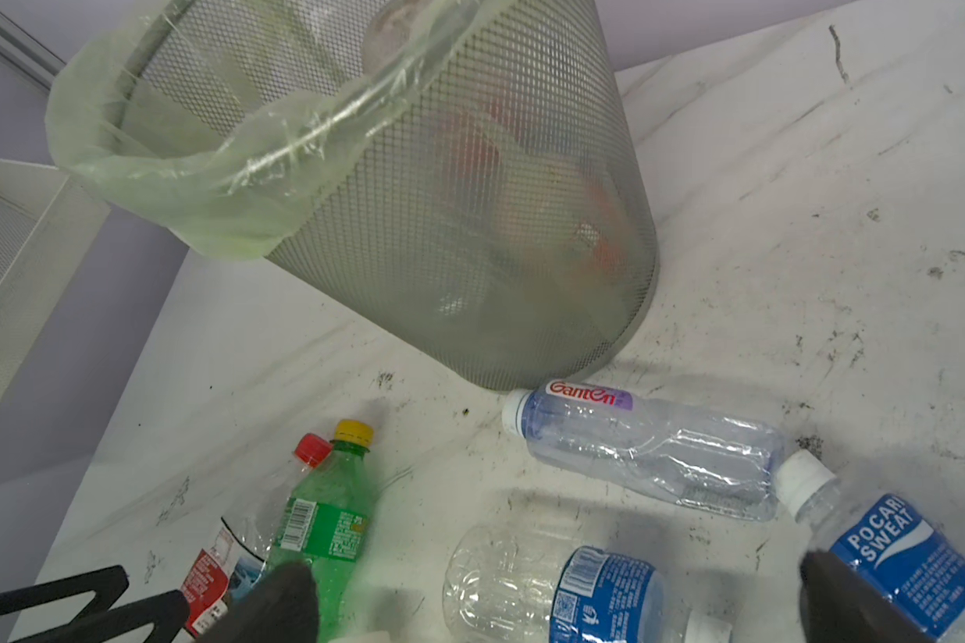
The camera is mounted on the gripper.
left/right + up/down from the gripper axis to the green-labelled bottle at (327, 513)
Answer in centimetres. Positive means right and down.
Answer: (-16.0, 22.6)
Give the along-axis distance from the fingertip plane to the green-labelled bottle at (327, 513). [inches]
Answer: 8.3
